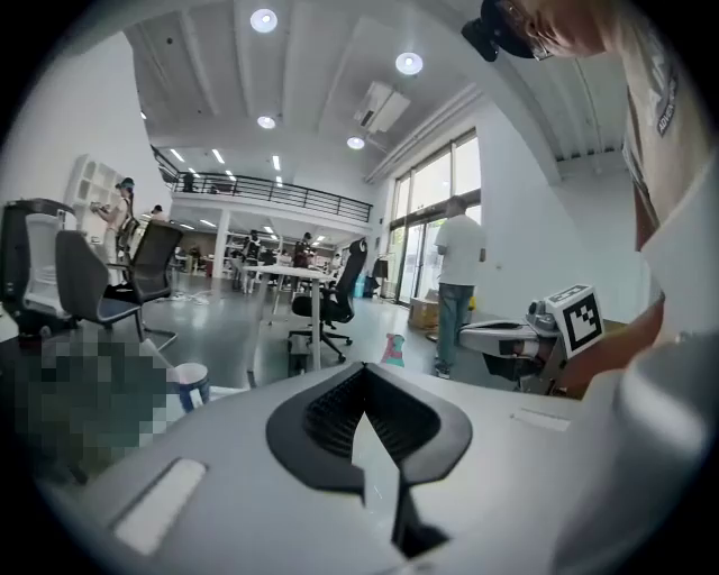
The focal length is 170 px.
Operator: How far does the spot at (379, 297) lie from the point of view of this shot? [meters] Just the number.
Robot: 5.40
Operator: Measure how far the spot at (401, 251) and the spot at (366, 204) are from each other. [meters] Just the number.
Robot: 2.77
Operator: At what distance from the camera does the spot at (366, 204) appear? [meters] Just the number.
Robot: 6.30
